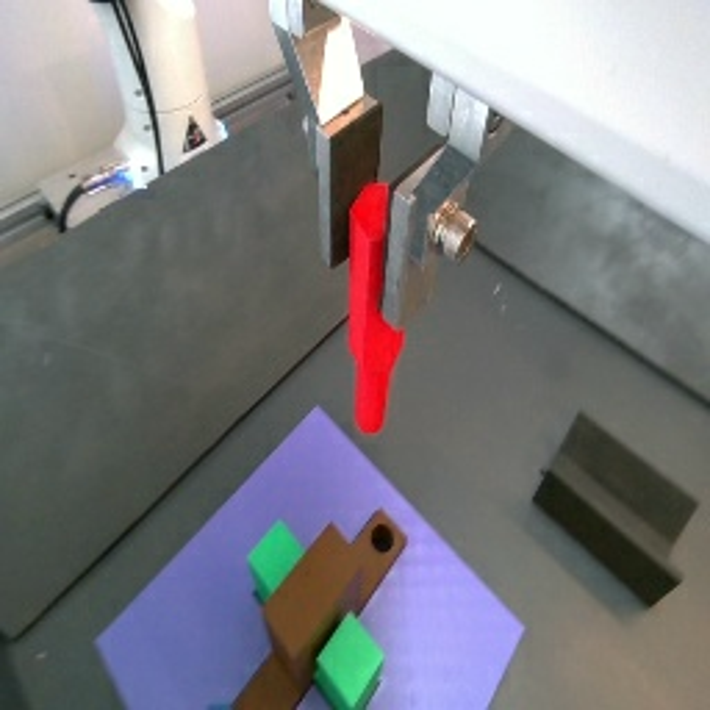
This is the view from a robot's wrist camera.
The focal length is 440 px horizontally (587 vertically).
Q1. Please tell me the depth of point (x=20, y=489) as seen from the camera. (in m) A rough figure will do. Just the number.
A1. 0.36

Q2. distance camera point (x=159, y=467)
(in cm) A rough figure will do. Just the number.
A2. 43

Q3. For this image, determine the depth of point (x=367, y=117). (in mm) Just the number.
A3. 138

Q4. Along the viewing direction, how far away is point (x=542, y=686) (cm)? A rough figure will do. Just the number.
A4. 36

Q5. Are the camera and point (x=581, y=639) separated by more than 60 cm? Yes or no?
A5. No.

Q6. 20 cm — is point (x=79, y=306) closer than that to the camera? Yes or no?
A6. No.

